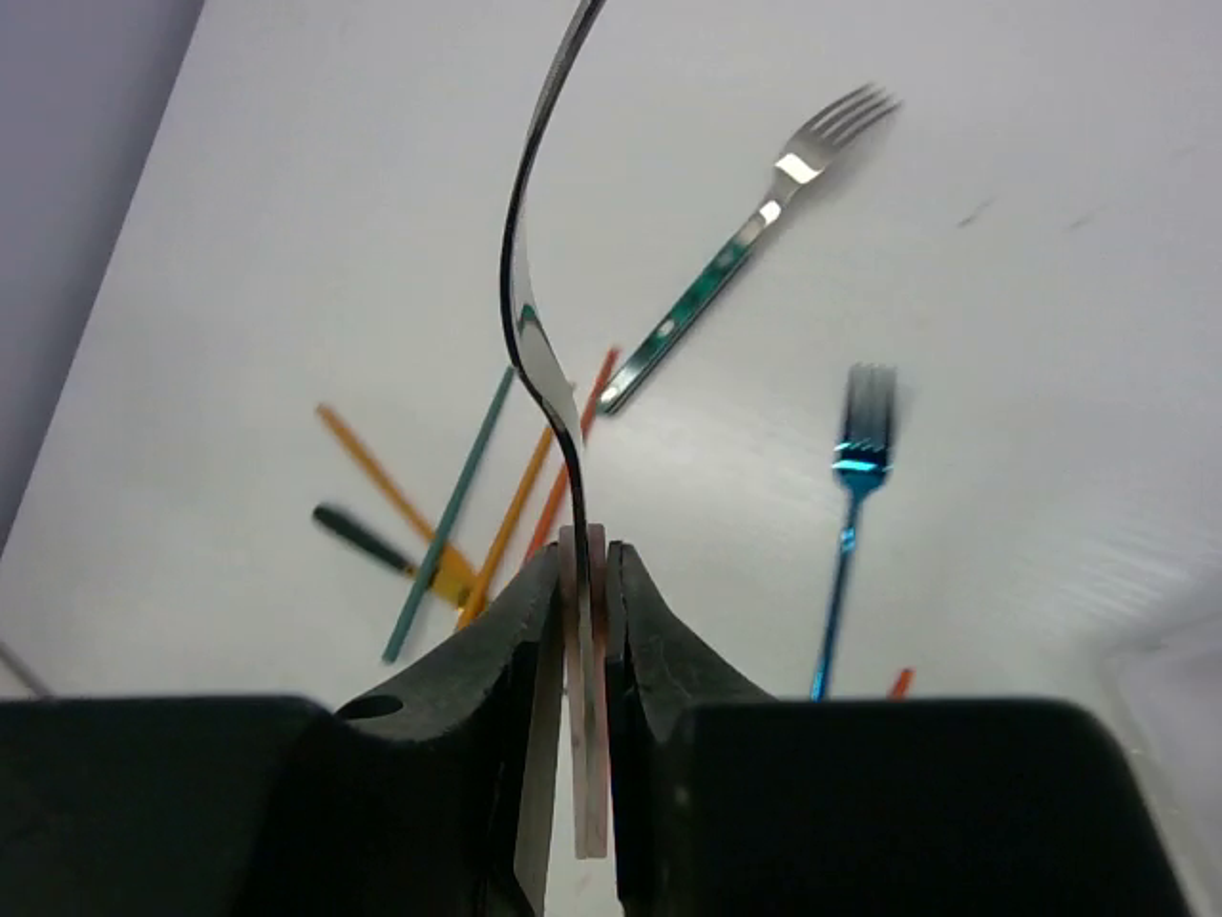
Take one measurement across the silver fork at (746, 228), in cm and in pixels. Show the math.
Physical size ≈ 17.9 cm
Edge pixels: (625, 361), (875, 88)
Size in pixels = √((875 − 625)² + (361 − 88)²) = 370 px
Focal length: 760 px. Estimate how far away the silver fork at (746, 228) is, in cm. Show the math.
Depth = focal length × physical size / size in pixels = 760 × 17.9 / 370 = 36.8 cm
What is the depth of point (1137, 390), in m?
0.299
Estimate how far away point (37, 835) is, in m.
0.031
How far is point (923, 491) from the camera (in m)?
0.329
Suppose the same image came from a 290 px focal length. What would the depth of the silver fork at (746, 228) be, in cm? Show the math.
Depth = focal length × physical size / size in pixels = 290 × 17.9 / 370 = 14.0 cm
